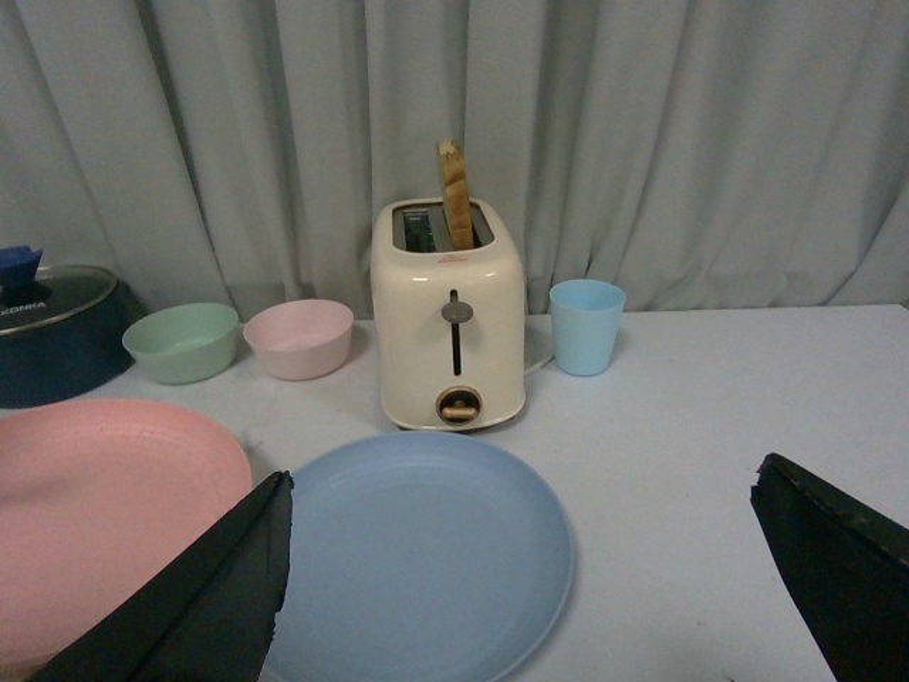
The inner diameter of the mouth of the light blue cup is 7.0 cm.
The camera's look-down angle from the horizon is 29 degrees.
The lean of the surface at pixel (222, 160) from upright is 4 degrees.
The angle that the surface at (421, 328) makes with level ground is 86 degrees.
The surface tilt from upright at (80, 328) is 3 degrees.
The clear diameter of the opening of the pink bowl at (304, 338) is 11.4 cm.
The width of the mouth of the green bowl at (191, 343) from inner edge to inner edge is 10.9 cm.
